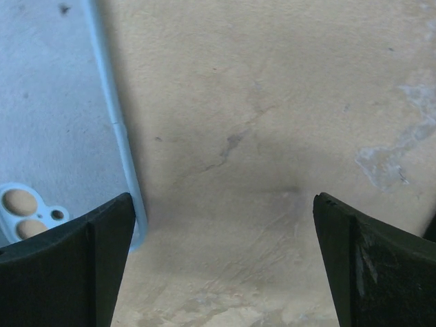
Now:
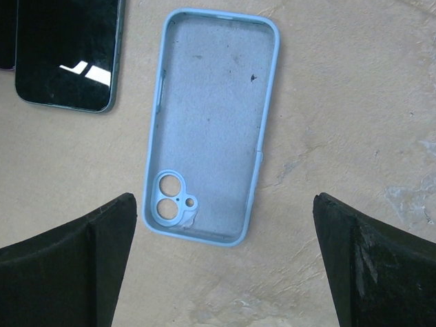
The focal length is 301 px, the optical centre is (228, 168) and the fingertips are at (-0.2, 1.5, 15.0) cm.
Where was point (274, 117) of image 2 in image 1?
[204, 72]
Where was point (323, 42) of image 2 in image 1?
out of view
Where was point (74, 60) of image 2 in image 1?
out of view
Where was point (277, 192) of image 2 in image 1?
[222, 173]
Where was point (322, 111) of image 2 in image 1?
[272, 56]
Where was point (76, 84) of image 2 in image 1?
out of view
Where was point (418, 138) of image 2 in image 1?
[397, 82]
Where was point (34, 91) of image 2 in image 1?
out of view
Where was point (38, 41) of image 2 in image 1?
out of view
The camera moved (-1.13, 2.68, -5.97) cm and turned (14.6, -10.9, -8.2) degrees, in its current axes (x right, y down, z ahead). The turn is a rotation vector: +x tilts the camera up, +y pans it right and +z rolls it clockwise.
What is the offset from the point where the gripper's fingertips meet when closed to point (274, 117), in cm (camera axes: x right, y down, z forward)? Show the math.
Same point in image 1: (204, 72)
Lens distortion: small
Corrected for the turn = (204, 72) rotated by (-14.6, 10.9, 8.2) degrees = (269, 153)
Parallax in y = 153 - 117 = 36 px
Pixels from centre = 153 - 168 = -15 px
Depth = (focal length * move down - pixels from centre * move ahead) / parallax = (301 * 2.68 - (-15) * (-5.97)) / 36 = (806.68 - 89.55) / 36 = 717.13 / 36 = 19.9 cm
Right of the camera = (x - centre x) * depth / focal length = (274 - 228) * 19.9 / 301 = 3.0 cm
Down from the camera = (y - centre y) * depth / focal length = (117 - 168) * 19.9 / 301 = -3.4 cm
From the fingertips = (right, down, depth) - fingertips = (3.0, -3.4, 19.9) - (-0.2, 1.5, 15.0) = (3.2, -4.9, 4.9) cm
Is that point where the fingertips would close? no
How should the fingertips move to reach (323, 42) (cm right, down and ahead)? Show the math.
Same point in image 1: out of view, so can't triangulate
Depth by eye ≈ 18.9 cm
Right of the camera = (x - centre x) * depth / focal length = (323 - 228) * 18.9 / 301 = 6.0 cm
Down from the camera = (y - centre y) * depth / focal length = (42 - 168) * 18.9 / 301 = -7.9 cm
From the fingertips = (right, down, depth) - fingertips = (6.0, -7.9, 18.9) - (-0.2, 1.5, 15.0) = (6.2, -9.4, 3.9) cm
Is that point where the fingertips would close? no
